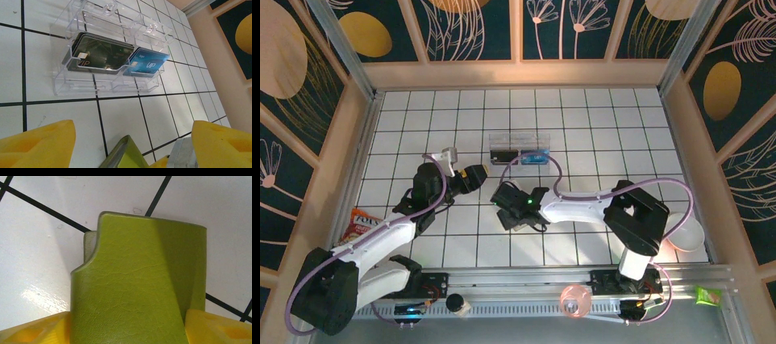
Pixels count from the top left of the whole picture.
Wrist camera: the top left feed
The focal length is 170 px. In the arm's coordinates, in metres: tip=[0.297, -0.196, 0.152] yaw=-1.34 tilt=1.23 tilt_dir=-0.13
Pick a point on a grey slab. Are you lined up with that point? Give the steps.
Grey slab: pixel (182, 153)
Going straight down, the gripper lands at: (38, 154)
Offset right in the image ≈ 0.085 m
Offset up in the image ≈ -0.002 m
Image right, in the arm's axes = (cos(yaw), sin(yaw)) = (cos(-1.34), sin(-1.34)) = (0.229, -0.973)
Image up, in the arm's axes = (-sin(yaw), cos(yaw)) = (0.973, 0.229)
Move = offset right × image right + offset up × image up = 0.085 × (0.229, -0.973) + (-0.002) × (0.973, 0.229) = (0.018, -0.083) m
Goal = tip + move = (0.297, -0.196) + (0.018, -0.083) = (0.315, -0.279) m
Length of the move = √(0.018² + (-0.083)²) = 0.085 m
Lined up (within 0.02 m)? 0.085 ≥ 0.02, so no
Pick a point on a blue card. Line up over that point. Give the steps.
Blue card: pixel (146, 62)
Going straight down, the gripper lands at: (38, 154)
Offset right in the image ≈ 0.116 m
Offset up in the image ≈ 0.151 m
Image right, in the arm's axes = (cos(yaw), sin(yaw)) = (cos(-1.34), sin(-1.34)) = (0.229, -0.973)
Image up, in the arm's axes = (-sin(yaw), cos(yaw)) = (0.973, 0.229)
Move = offset right × image right + offset up × image up = 0.116 × (0.229, -0.973) + 0.151 × (0.973, 0.229) = (0.173, -0.078) m
Goal = tip + move = (0.297, -0.196) + (0.173, -0.078) = (0.470, -0.274) m
Length of the move = √(0.173² + (-0.078)²) = 0.190 m
Already lined up (within 0.02 m)? 0.190 ≥ 0.02, so no
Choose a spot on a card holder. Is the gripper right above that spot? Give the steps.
Card holder: pixel (99, 55)
Going straight down, the gripper lands at: (38, 154)
Offset right in the image ≈ 0.022 m
Offset up in the image ≈ 0.116 m
Image right, in the arm's axes = (cos(yaw), sin(yaw)) = (cos(-1.34), sin(-1.34)) = (0.229, -0.973)
Image up, in the arm's axes = (-sin(yaw), cos(yaw)) = (0.973, 0.229)
Move = offset right × image right + offset up × image up = 0.022 × (0.229, -0.973) + 0.116 × (0.973, 0.229) = (0.118, 0.005) m
Goal = tip + move = (0.297, -0.196) + (0.118, 0.005) = (0.415, -0.191) m
Length of the move = √(0.118² + 0.005²) = 0.118 m
Lined up (within 0.02 m)? 0.118 ≥ 0.02, so no
